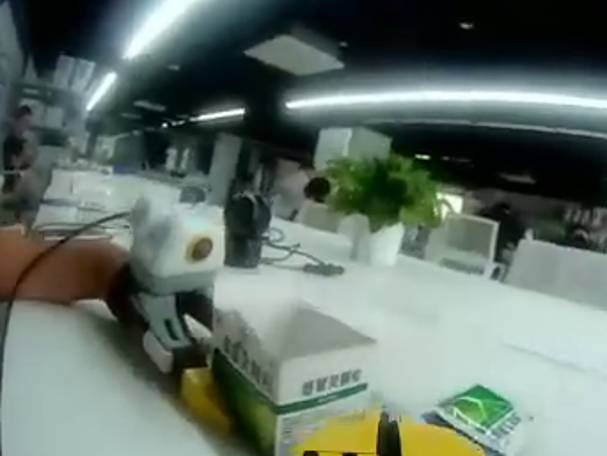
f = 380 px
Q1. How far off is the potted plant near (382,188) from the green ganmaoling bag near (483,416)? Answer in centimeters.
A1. 77.2 centimeters

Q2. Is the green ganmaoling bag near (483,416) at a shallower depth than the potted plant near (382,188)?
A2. yes

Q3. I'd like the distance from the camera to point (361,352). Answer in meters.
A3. 0.221 meters

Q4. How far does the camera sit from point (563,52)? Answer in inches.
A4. 93.9 inches

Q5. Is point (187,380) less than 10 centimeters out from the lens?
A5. no

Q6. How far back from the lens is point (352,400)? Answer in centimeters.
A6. 22.4 centimeters

